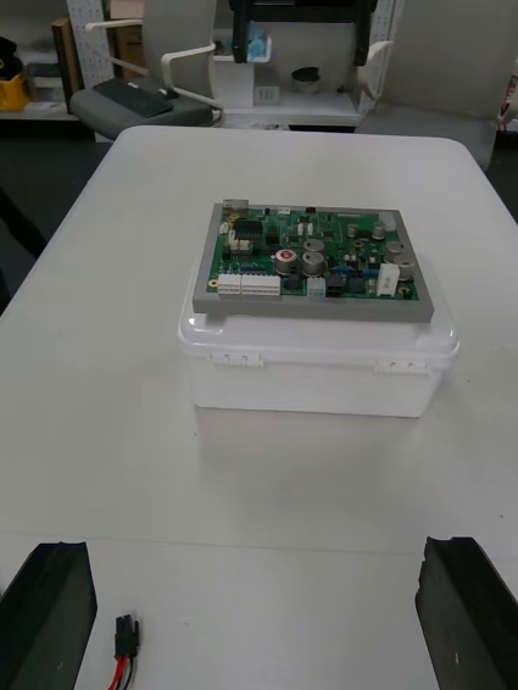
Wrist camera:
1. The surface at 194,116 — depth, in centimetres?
173.9 centimetres, roughly.
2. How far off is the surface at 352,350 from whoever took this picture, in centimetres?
Roughly 39.6 centimetres from the viewpoint.
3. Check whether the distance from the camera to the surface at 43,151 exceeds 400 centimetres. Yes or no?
No
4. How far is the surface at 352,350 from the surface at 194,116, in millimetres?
About 1617 millimetres, straight-line.
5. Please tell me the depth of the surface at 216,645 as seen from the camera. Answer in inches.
Roughly 13.2 inches from the viewpoint.
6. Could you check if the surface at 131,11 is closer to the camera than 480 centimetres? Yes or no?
Yes
